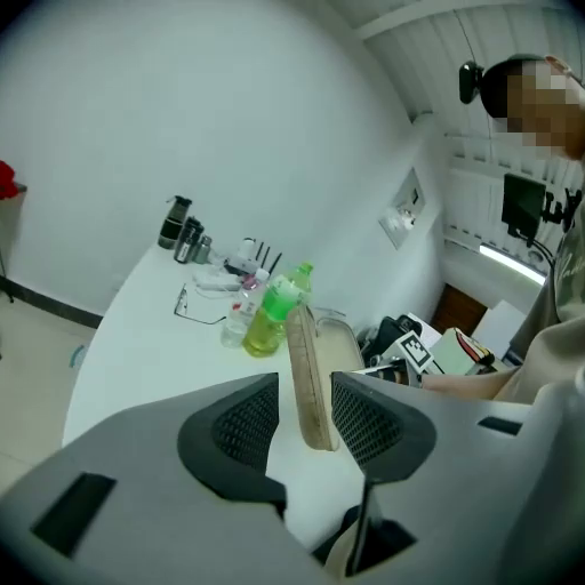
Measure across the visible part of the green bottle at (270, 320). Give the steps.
Physical size ≈ 29.7 cm
Opposite edges: (250, 354), (307, 262)
Apparent size = √((307 - 250)² + (354 - 262)²) = 108 px
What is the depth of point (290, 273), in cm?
44.2
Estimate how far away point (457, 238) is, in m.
2.44
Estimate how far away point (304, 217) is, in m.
1.13
